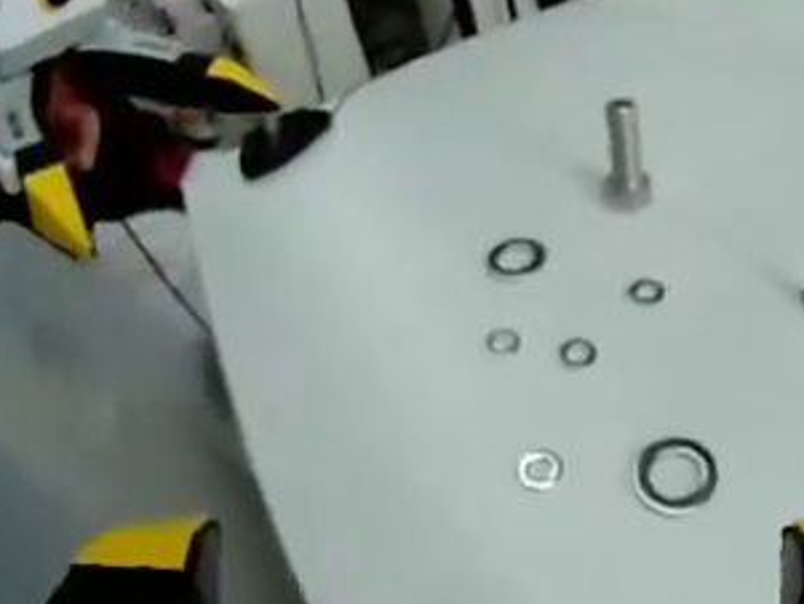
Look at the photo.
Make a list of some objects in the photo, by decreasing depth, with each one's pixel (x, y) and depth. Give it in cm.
- metal bolt: [629, 185]; 33.4 cm
- metal washer: [500, 260]; 33.1 cm
- metal washer: [575, 354]; 26.8 cm

